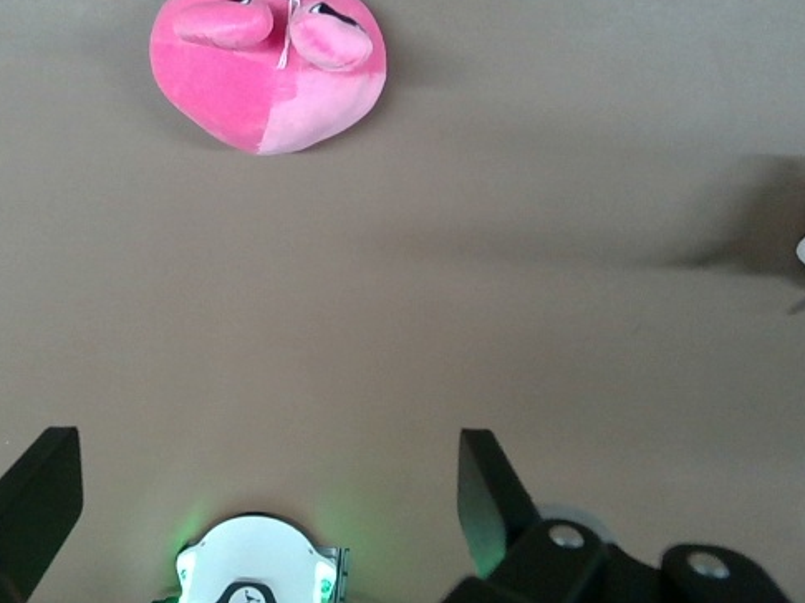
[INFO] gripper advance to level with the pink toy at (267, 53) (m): 0.281
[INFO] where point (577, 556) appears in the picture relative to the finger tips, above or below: below
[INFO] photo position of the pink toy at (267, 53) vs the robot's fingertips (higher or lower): higher
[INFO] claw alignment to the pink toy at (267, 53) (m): 0.020 left, 0.154 up
